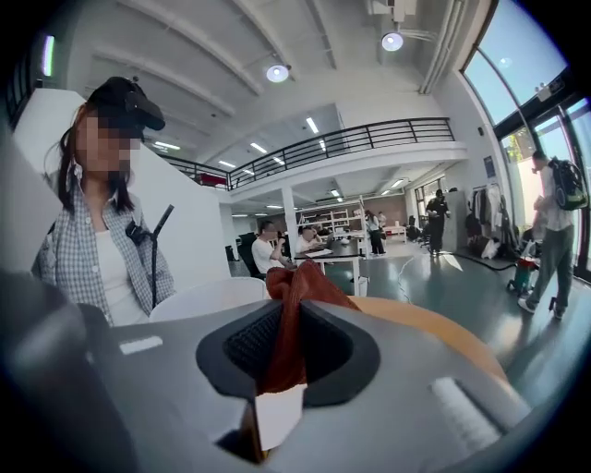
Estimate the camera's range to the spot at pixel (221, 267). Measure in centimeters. 269.1
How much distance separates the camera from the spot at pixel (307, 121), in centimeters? 479.4
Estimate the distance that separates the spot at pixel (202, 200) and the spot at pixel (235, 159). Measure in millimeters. 5790
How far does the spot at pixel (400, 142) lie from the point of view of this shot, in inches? 106.7
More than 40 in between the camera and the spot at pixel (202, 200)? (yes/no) Yes
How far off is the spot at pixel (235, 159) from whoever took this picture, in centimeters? 687.7
